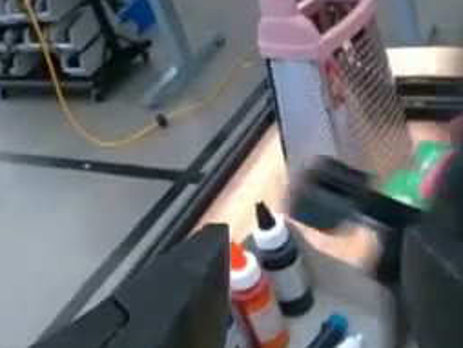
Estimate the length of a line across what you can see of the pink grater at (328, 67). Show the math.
Physical span ≈ 12.4 cm
Edges: (270, 82), (386, 54)
Apparent span = √((386 - 270)² + (82 - 54)²) = 119 px
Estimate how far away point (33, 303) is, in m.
1.993
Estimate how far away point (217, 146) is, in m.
2.519
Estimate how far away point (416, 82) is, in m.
0.765
